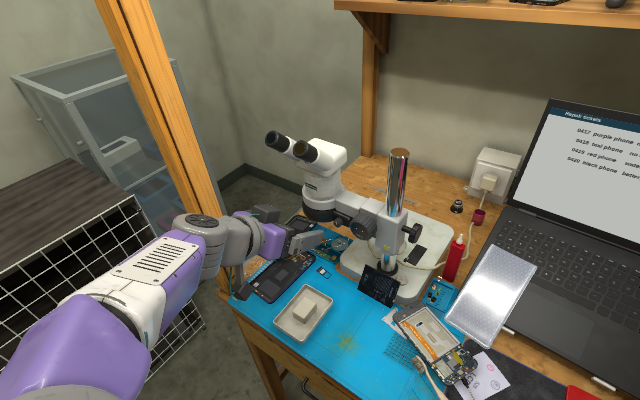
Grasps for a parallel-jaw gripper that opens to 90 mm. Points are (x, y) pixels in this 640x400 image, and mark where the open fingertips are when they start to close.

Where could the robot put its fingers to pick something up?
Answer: [[291, 325], [317, 299]]

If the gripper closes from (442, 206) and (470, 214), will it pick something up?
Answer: Yes

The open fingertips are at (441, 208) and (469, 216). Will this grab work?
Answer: No

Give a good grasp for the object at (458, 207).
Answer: [[444, 205], [468, 212]]

